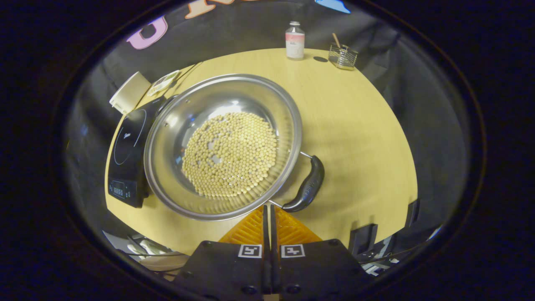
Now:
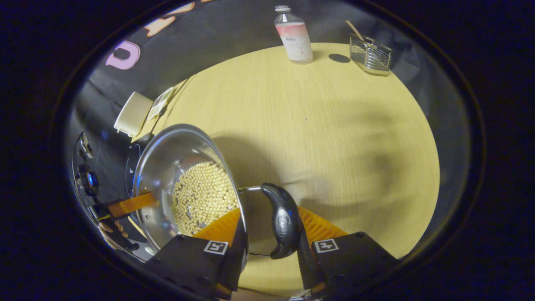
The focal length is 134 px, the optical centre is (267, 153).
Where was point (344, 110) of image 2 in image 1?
[324, 85]
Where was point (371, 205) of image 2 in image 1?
[354, 130]
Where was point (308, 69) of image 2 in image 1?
[299, 64]
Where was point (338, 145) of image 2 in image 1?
[323, 99]
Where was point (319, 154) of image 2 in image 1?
[313, 102]
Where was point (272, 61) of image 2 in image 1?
[273, 57]
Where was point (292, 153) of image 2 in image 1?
[297, 101]
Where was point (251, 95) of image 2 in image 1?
[262, 74]
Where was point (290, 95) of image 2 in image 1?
[290, 75]
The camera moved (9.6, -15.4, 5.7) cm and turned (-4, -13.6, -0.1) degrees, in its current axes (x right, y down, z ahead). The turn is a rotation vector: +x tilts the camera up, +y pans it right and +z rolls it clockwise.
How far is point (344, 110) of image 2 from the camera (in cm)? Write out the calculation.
Match in image 1: (324, 85)
Lens distortion: too large to triangulate
Depth by eye ≈ 18.3 cm
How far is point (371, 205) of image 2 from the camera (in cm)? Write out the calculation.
Match in image 1: (354, 130)
Lens distortion: too large to triangulate
Depth by eye ≈ 13.0 cm
